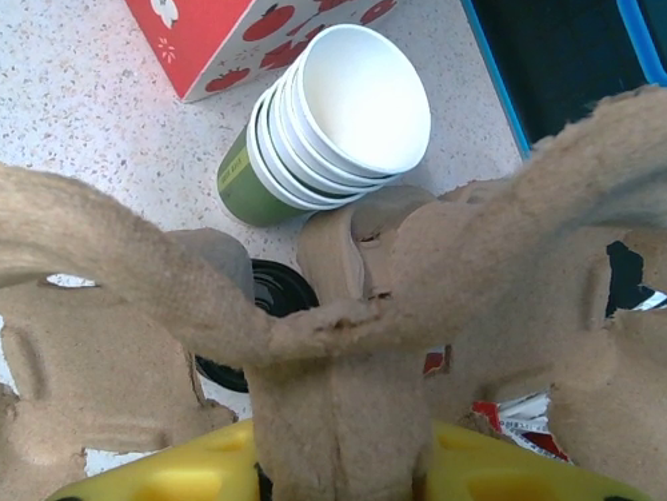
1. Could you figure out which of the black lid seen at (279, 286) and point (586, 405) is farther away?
The black lid seen at (279, 286).
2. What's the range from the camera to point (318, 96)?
Approx. 10.9in.
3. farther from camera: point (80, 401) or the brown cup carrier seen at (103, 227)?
Point (80, 401).
